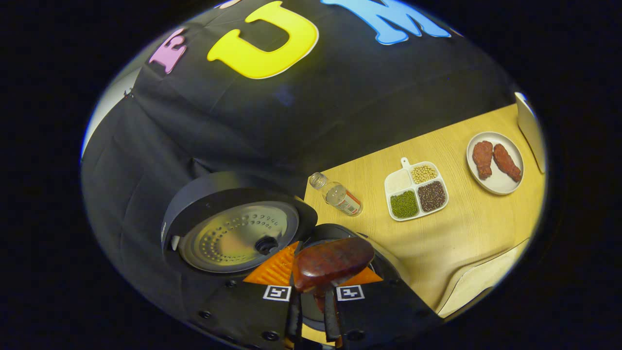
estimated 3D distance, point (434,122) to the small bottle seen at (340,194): 45 centimetres
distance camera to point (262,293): 6 centimetres
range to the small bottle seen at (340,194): 37 centimetres
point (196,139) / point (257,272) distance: 74 centimetres
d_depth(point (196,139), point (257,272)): 47 centimetres
